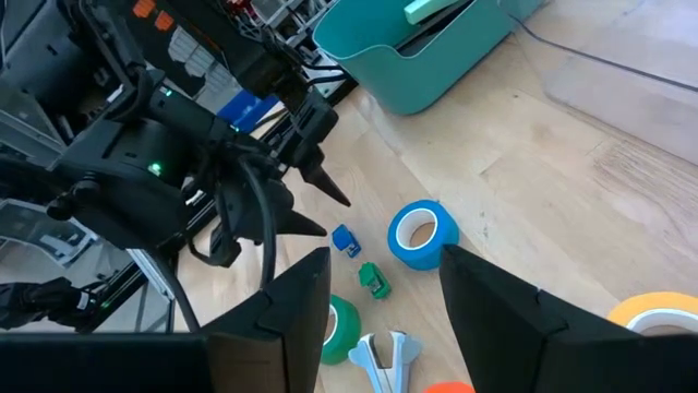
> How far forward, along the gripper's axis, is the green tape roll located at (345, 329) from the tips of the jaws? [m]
0.162
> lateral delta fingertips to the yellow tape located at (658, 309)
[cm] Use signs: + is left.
-16.0
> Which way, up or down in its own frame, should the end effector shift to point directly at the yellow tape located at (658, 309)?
down
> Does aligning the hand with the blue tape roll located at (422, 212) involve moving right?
yes
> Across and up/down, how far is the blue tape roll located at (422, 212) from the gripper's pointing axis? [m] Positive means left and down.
-0.056, 0.073
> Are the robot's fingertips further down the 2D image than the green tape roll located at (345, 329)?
no
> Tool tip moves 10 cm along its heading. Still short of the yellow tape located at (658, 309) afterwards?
no
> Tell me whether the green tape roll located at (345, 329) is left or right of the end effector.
left
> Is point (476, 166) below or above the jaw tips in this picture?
above
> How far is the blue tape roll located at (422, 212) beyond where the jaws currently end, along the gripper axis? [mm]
214
